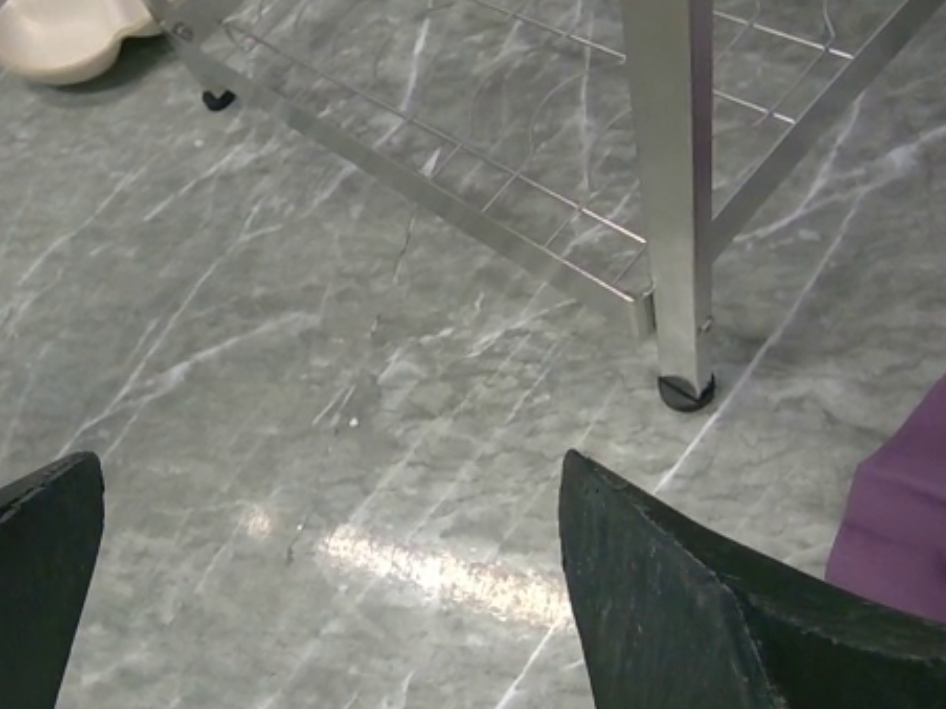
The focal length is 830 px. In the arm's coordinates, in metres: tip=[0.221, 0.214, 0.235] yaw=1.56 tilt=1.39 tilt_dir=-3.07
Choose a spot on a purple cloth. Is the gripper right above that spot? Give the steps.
Purple cloth: at (921, 540)
Where the gripper would land: (565, 669)
Error right in the picture ≈ 0.135 m
Error up in the picture ≈ 0.035 m
Picture right, in the arm's axes = (cos(yaw), sin(yaw)) = (cos(1.56), sin(1.56)) = (0.011, 1.000)
Picture up, in the arm's axes = (-sin(yaw), cos(yaw)) = (-1.000, 0.011)
Move = error right × picture right + error up × picture up = 0.135 × (0.011, 1.000) + 0.035 × (-1.000, 0.011) = (-0.034, 0.135) m
Target = tip + move = (0.221, 0.214) + (-0.034, 0.135) = (0.187, 0.349) m
Distance to move = √((-0.034)² + 0.135²) = 0.139 m
Lined up (within 0.02 m)? 0.139 ≥ 0.02, so no
